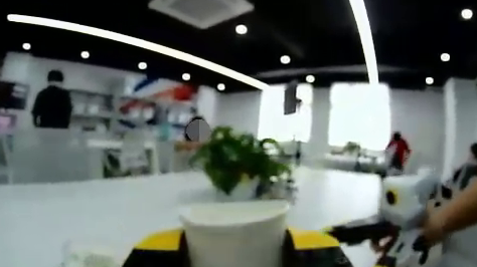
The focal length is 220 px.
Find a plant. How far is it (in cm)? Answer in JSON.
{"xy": [231, 158], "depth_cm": 74.4}
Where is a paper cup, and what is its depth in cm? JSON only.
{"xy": [233, 238], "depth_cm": 8.1}
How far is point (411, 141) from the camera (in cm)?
365.9
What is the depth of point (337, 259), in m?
0.068
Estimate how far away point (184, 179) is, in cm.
122.3
